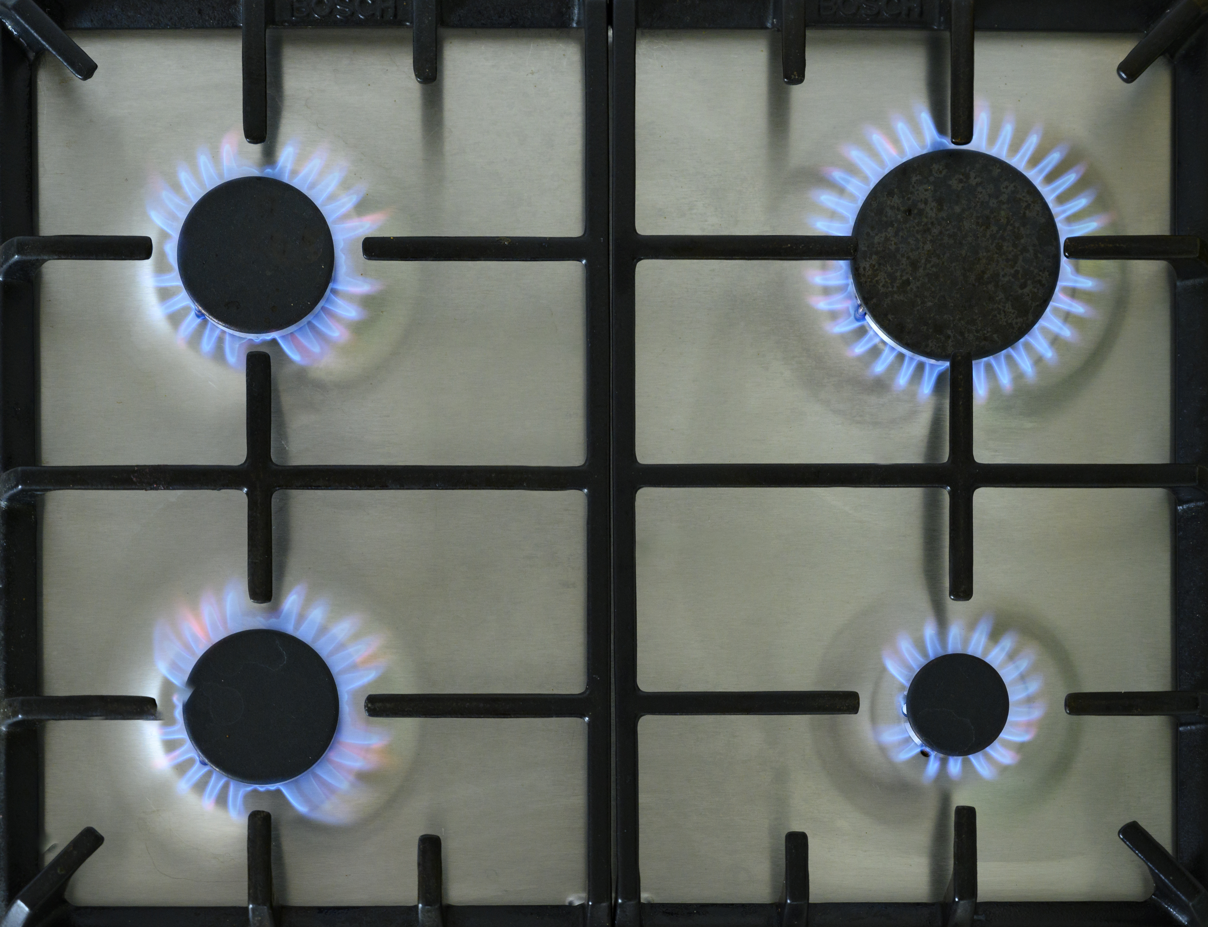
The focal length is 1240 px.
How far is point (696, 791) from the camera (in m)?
0.561
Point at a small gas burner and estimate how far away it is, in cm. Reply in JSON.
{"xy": [268, 702], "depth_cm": 54.6}
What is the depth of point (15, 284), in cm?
55.3
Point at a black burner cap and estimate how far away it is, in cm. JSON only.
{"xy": [956, 255], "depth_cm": 54.8}
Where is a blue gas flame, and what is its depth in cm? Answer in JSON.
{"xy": [934, 143], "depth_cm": 56.2}
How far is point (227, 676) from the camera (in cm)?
54.6
